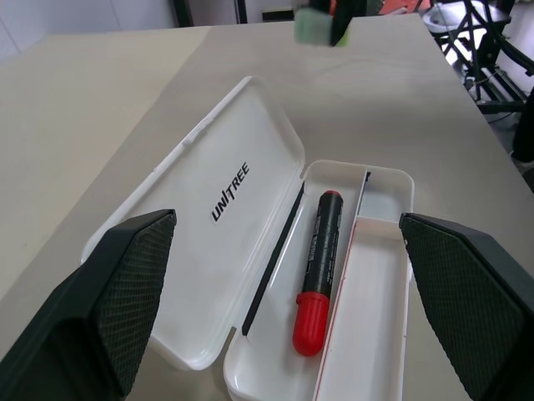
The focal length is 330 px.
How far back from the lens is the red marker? 0.207 metres.
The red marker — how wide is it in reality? I'd say 0.017 metres.
